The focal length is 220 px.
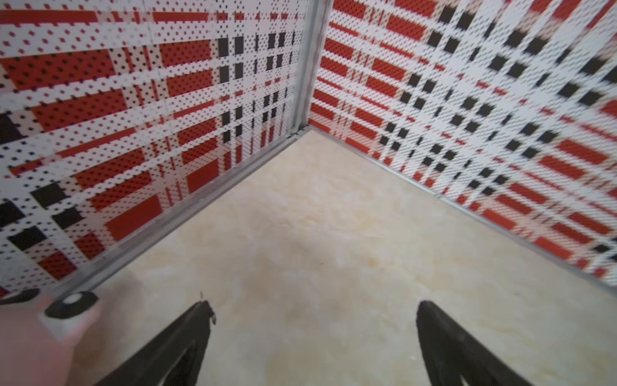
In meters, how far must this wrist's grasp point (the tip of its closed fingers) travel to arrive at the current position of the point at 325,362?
0.167

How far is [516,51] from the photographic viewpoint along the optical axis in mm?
342

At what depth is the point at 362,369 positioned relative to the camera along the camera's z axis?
222 millimetres

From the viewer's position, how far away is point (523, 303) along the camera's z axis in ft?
1.063

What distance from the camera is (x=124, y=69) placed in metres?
0.212

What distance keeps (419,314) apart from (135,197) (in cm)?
33.6

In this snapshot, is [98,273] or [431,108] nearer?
[98,273]

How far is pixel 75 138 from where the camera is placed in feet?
0.664

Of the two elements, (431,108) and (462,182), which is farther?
(462,182)

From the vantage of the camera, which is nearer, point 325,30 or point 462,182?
point 325,30

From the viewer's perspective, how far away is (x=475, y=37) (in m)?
0.354

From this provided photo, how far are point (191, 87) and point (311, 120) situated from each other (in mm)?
336

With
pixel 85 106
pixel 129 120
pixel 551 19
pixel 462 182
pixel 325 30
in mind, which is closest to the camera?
pixel 85 106

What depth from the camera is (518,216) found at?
1.522 feet

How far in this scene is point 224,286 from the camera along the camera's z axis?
0.245m

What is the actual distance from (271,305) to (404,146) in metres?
0.425

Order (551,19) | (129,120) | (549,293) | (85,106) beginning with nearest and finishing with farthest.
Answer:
(85,106) < (129,120) < (551,19) < (549,293)

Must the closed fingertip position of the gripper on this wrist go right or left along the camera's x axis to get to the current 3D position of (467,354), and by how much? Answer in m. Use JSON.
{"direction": "right", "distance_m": 0.047}

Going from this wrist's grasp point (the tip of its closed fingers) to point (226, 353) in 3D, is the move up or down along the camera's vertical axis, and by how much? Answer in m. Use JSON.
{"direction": "down", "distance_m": 0.094}

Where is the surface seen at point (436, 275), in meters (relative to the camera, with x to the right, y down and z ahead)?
(0.189, 0.118, 0.322)

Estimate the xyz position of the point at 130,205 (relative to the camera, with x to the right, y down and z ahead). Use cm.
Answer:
(-23.3, 1.7, 27.9)

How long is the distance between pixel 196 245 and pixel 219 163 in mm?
161

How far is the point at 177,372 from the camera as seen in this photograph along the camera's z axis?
3.13 inches

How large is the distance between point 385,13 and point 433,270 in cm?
41.7

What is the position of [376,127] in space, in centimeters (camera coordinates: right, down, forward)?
(15.6, -13.9, 50.6)

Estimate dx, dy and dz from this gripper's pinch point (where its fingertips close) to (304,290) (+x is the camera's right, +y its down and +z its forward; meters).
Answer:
(-0.006, 0.062, 0.167)

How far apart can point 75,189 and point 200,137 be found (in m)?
0.151
